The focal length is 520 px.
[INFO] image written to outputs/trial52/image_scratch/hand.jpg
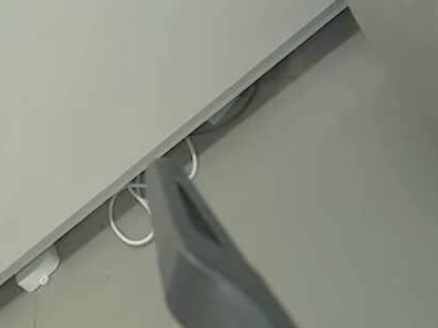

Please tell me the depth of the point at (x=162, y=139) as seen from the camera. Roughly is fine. 844 millimetres
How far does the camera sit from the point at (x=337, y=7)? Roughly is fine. 812 millimetres
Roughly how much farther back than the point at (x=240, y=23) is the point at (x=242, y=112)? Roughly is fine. 131 millimetres
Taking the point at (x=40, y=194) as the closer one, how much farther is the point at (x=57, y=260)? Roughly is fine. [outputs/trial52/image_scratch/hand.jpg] 127 millimetres
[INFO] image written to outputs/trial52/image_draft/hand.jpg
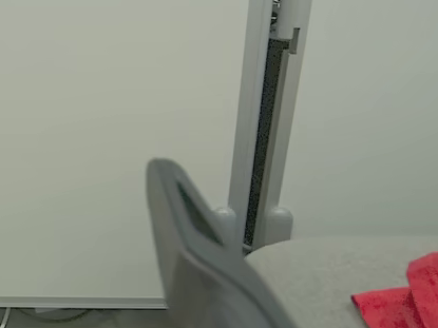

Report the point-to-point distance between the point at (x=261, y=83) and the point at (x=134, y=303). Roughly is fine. 395 millimetres
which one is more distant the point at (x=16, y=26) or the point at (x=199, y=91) The point at (x=199, y=91)
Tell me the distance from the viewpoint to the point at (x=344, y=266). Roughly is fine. 494 millimetres
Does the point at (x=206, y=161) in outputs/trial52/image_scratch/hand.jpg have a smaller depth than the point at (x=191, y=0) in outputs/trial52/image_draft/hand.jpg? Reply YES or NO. NO
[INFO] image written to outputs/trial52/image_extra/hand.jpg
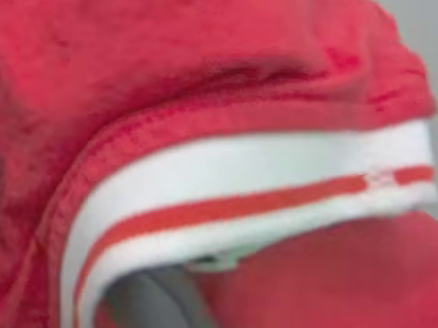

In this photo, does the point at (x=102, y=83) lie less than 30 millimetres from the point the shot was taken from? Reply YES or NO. NO
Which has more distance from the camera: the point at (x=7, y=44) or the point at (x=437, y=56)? The point at (x=437, y=56)
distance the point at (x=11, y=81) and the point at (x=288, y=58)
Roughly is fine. 44 millimetres
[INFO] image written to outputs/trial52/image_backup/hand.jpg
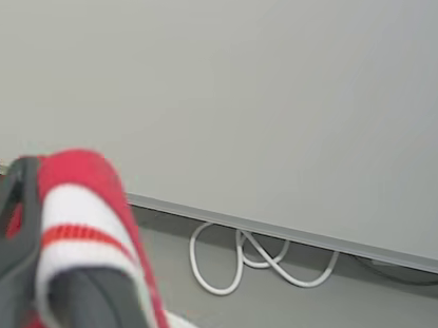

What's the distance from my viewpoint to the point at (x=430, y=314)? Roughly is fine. 774 millimetres
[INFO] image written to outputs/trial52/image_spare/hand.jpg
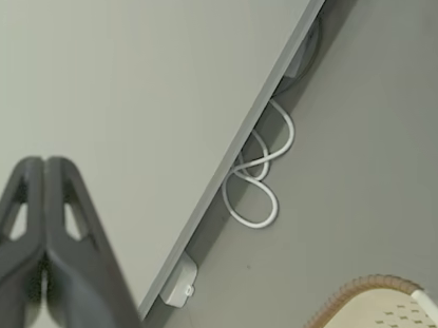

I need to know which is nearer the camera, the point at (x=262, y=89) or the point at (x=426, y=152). The point at (x=426, y=152)
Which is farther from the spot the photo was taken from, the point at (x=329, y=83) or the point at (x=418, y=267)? The point at (x=329, y=83)
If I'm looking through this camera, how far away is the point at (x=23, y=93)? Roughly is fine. 698 millimetres
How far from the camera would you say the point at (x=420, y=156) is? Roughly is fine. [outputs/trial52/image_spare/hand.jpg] 689 millimetres
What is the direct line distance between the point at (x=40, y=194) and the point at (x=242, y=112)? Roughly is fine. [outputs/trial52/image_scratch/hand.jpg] 362 millimetres
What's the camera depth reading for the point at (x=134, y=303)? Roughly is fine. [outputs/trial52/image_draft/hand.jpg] 840 millimetres
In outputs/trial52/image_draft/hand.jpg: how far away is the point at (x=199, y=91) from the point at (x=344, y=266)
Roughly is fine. 323 millimetres
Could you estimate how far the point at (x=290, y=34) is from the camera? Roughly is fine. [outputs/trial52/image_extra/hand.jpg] 88 millimetres
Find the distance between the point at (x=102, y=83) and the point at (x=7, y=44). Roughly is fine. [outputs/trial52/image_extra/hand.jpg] 17 millimetres
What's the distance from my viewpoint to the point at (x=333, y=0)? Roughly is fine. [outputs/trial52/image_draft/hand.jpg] 719 millimetres
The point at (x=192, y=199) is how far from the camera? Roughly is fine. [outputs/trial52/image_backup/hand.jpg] 795 millimetres
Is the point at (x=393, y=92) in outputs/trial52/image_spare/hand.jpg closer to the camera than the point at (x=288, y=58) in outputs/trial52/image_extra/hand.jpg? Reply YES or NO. NO
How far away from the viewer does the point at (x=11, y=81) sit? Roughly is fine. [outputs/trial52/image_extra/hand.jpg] 78 millimetres
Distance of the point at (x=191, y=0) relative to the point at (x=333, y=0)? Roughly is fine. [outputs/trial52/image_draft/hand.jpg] 179 millimetres
